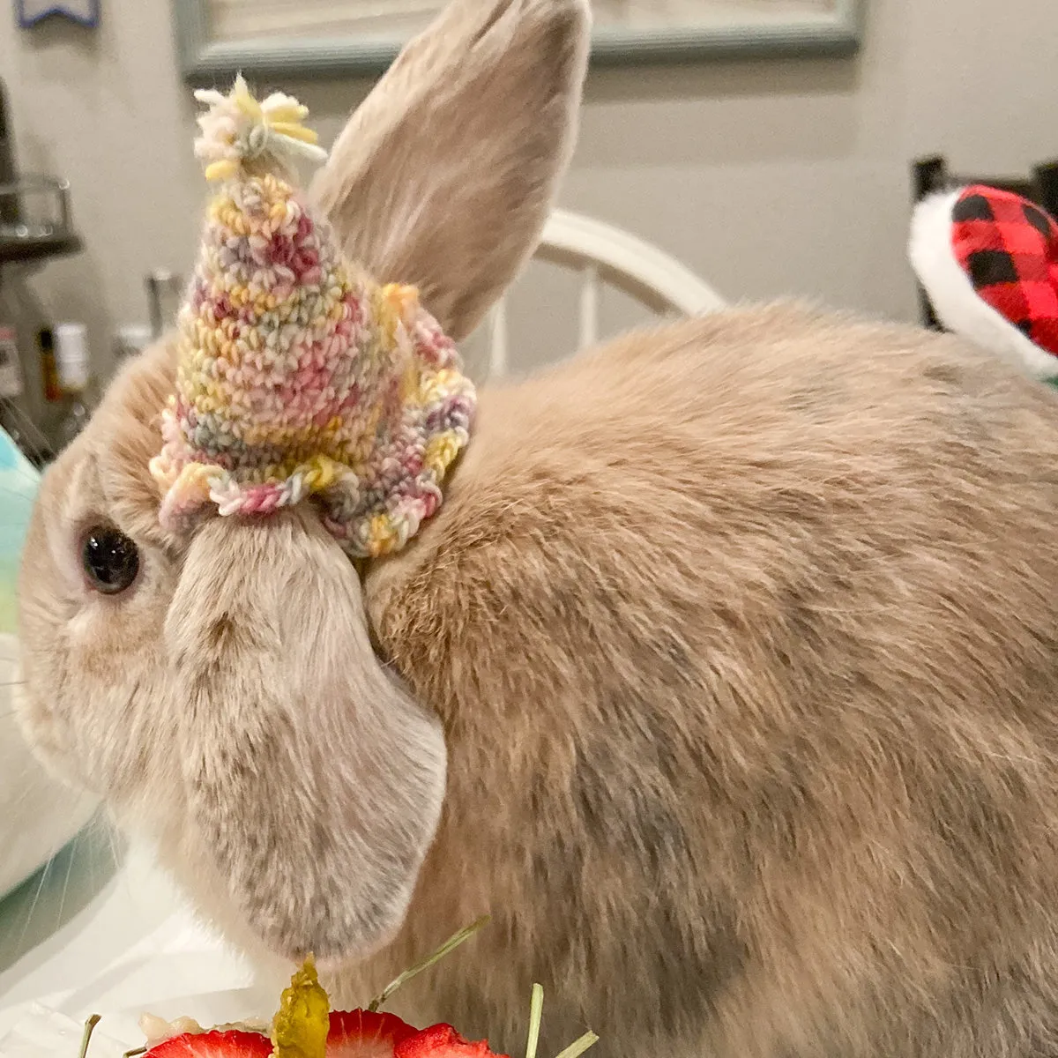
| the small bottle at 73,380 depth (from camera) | 112.1 cm |
